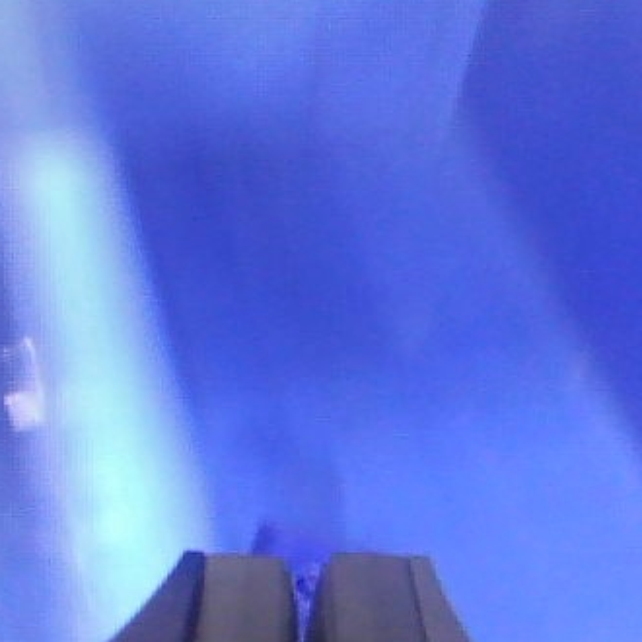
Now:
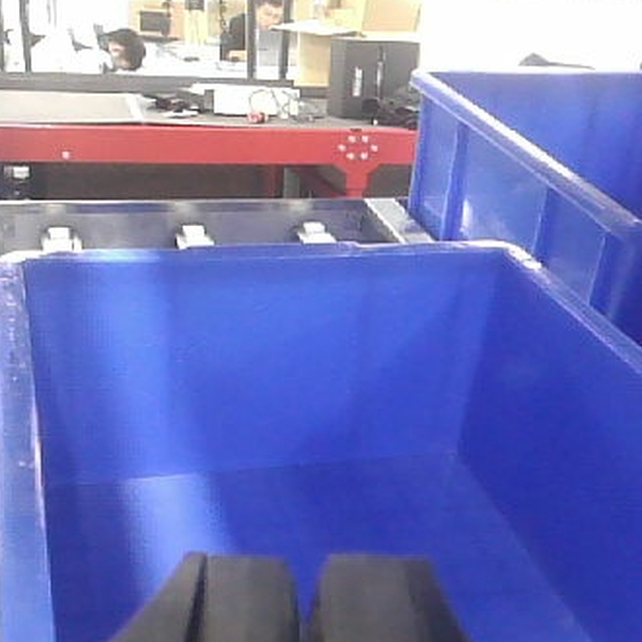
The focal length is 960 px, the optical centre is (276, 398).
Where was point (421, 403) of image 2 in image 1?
[409, 59]
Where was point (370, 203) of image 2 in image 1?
out of view
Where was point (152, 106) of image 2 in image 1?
out of view
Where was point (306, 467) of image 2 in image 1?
[250, 152]
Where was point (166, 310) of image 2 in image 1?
out of view
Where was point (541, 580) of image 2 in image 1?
[550, 318]
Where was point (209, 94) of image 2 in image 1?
out of view
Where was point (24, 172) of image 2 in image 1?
out of view
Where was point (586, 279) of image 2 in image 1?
out of view
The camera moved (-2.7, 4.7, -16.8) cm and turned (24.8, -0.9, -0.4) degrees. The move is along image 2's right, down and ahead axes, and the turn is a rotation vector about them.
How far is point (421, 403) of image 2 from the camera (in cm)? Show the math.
Same point in image 1: (409, 59)
Lens distortion: small
Corrected for the turn = (409, 59) rotated by (-24.8, 0.9, 0.4) degrees = (418, 489)
Shift in y = 489 − 403 = 86 px
Pixels from centre = 489 − 398 = 91 px
Depth = (focal length × move down − pixels from centre × move ahead) / shift = (960 × 4.7 − 91 × (-16.8)) / 86 = (4512 − (-1528.8)) / 86 = 6040.8 / 86 = 70.2 cm
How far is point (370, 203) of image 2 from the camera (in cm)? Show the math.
Same point in image 1: out of view, so can't triangulate
Depth ≈ 112.8 cm
